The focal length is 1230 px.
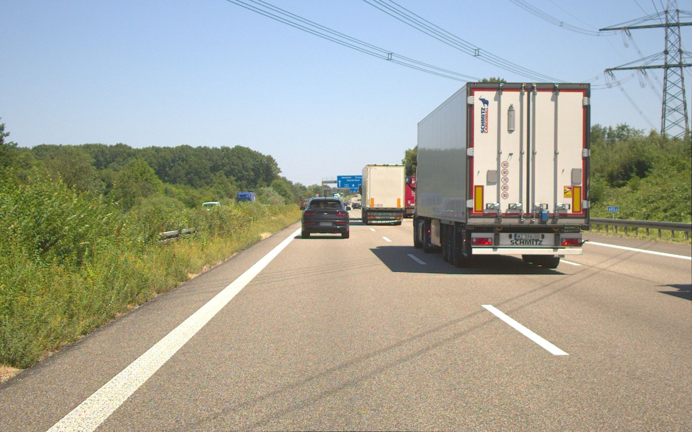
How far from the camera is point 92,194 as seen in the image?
794 inches

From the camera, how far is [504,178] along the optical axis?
24724mm

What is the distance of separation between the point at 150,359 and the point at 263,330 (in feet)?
9.41

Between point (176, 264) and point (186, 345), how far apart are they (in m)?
11.6

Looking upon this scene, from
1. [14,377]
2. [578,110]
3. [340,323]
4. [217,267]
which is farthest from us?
[217,267]

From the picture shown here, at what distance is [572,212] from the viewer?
80.8ft

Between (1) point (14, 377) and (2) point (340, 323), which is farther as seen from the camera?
(2) point (340, 323)

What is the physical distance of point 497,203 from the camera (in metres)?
24.7

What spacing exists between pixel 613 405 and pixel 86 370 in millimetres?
4693

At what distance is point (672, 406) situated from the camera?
925 cm

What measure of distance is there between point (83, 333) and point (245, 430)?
16.4ft

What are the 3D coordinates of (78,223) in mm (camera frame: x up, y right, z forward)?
(-172, -3759, 17515)

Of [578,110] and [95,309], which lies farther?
[578,110]

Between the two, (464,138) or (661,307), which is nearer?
(661,307)

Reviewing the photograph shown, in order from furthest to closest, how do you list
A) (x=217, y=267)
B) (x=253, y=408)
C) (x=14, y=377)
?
(x=217, y=267) → (x=14, y=377) → (x=253, y=408)

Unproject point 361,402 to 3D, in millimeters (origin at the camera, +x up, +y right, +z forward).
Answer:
(-1422, 133, 9241)

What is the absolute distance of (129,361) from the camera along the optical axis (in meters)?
11.6

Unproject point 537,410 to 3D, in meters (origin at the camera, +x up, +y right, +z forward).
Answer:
(-1.45, 1.42, 9.02)

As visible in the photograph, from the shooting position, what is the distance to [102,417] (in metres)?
8.66

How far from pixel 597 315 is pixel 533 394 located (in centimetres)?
716

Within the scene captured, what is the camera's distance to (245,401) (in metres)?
9.31

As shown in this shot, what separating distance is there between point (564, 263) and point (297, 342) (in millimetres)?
15278

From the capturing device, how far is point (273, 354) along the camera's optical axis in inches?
482
